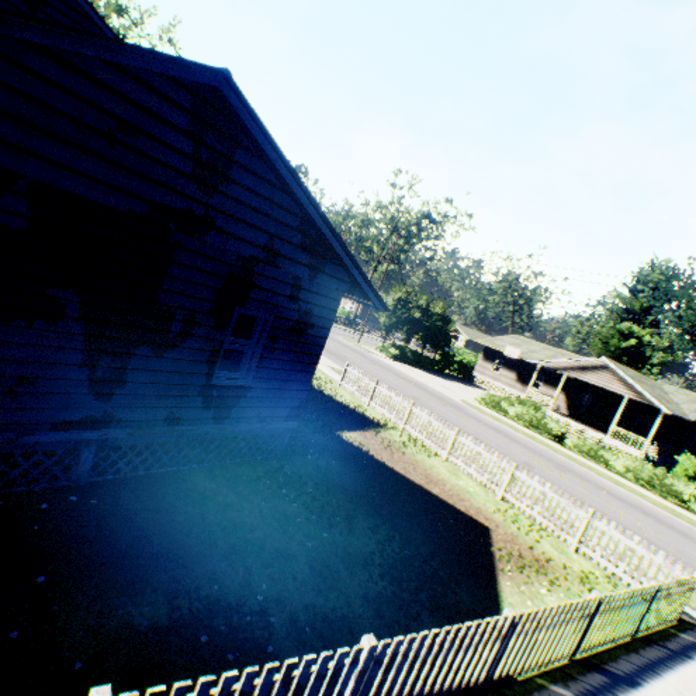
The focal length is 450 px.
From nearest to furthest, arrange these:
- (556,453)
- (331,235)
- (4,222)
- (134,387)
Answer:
(4,222), (134,387), (331,235), (556,453)

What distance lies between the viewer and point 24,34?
4435 millimetres

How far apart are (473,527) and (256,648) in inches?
298

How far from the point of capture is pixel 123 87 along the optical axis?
226 inches

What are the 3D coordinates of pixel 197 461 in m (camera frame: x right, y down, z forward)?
(-3.17, 2.39, 9.23)

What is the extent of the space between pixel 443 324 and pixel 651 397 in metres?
20.1

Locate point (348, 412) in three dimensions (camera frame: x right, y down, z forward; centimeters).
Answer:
(-4, 263, 1812)

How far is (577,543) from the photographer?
1249 cm

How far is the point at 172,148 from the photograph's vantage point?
21.3 ft

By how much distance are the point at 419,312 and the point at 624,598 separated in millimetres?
38674

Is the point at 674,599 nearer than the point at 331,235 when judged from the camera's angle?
No

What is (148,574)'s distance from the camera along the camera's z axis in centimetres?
591

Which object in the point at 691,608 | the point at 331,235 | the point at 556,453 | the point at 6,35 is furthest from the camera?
the point at 556,453

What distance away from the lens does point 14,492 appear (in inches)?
254

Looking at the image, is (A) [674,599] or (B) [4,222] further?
(A) [674,599]

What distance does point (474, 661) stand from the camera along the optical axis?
574 centimetres

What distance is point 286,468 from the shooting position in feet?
35.4

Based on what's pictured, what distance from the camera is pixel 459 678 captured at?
5.65 m

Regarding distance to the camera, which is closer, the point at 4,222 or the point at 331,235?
the point at 4,222

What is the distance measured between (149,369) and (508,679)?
286 inches

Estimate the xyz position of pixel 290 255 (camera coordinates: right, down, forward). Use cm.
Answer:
(-118, -186, 908)

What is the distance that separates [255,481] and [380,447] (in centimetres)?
642

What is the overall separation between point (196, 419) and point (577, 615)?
7320mm
